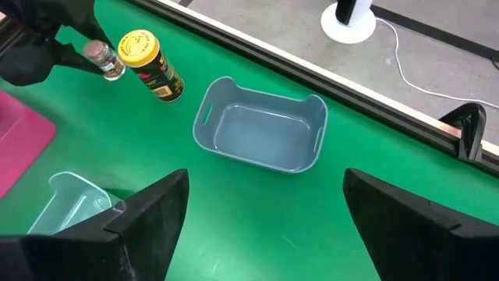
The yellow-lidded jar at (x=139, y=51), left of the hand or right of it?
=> Left
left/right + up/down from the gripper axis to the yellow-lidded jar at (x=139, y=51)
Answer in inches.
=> Left by 5.7 in and up by 1.9 in
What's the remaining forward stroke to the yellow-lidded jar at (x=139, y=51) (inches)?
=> Around 8.9 in
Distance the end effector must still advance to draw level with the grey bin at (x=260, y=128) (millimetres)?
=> Around 254 mm
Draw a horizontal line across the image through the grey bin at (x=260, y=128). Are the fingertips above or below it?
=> Below
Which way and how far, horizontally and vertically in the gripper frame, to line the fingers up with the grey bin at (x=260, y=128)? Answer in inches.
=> Right by 0.3 in and down by 2.3 in
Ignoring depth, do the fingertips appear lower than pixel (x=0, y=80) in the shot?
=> Yes
